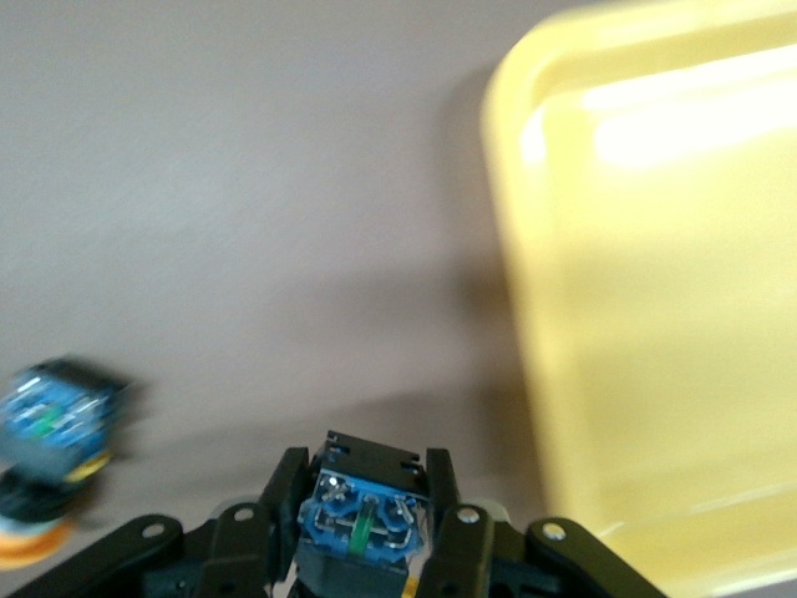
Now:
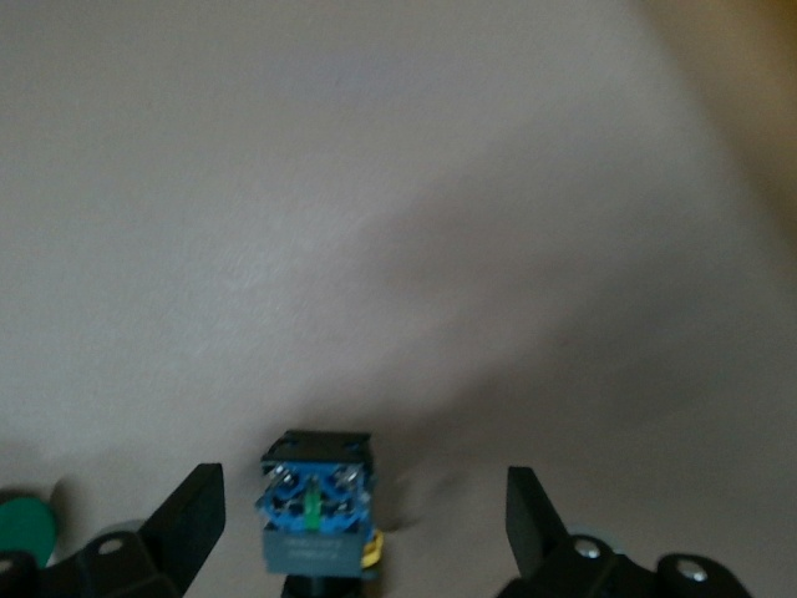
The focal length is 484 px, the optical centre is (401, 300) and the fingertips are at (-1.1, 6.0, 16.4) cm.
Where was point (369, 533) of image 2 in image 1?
[90, 455]
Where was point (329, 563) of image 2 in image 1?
[36, 470]
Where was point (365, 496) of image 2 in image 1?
[97, 426]
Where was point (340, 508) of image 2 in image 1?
[67, 429]
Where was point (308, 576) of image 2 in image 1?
[17, 476]
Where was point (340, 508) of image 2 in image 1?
[68, 429]
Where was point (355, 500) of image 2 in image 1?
[86, 426]
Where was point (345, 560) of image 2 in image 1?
[50, 471]
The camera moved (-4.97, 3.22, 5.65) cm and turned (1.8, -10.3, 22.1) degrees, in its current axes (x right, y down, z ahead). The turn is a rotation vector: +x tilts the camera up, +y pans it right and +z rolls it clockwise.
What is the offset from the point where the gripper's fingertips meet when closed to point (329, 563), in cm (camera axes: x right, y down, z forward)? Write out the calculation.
In image 1: (36, 470)
Lens distortion: small
Without the rotation = (36, 470) rotated by (-1.8, 10.3, -22.1) degrees = (234, 570)
Shift in x = 234 - 329 = -95 px
Pixels from centre = 234 - 401 = -167 px
Depth = (focal length * move right - pixels from centre * move ahead) / shift = (484 * (-4.97) - (-167) * 5.65) / (-95) = (-2405.48 - (-943.55)) / (-95) = -1461.93 / (-95) = 15.4 cm
Right of the camera = (x - centre x) * depth / focal length = (329 - 401) * 15.4 / 484 = -2.3 cm
Down from the camera = (y - centre y) * depth / focal length = (563 - 300) * 15.4 / 484 = 8.4 cm
From the fingertips = (right, down, depth) - fingertips = (-2.3, 8.4, 15.4) - (-1.1, 6.0, 16.4) = (-1.2, 2.4, -1.0) cm
Between the fingers? no
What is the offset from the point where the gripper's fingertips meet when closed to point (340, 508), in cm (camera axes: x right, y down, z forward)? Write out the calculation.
In image 1: (67, 429)
Lens distortion: small
Without the rotation = (67, 429) rotated by (-1.8, 10.3, -22.1) degrees = (245, 525)
Shift in x = 245 - 340 = -95 px
Pixels from centre = 245 - 401 = -156 px
Depth = (focal length * move right - pixels from centre * move ahead) / shift = (484 * (-4.97) - (-156) * 5.65) / (-95) = (-2405.48 - (-881.4)) / (-95) = -1524.08 / (-95) = 16.0 cm
Right of the camera = (x - centre x) * depth / focal length = (340 - 401) * 16.0 / 484 = -2.0 cm
Down from the camera = (y - centre y) * depth / focal length = (508 - 300) * 16.0 / 484 = 6.9 cm
From the fingertips = (right, down, depth) - fingertips = (-2.0, 6.9, 16.0) - (-1.1, 6.0, 16.4) = (-0.9, 0.9, -0.4) cm
Between the fingers? yes
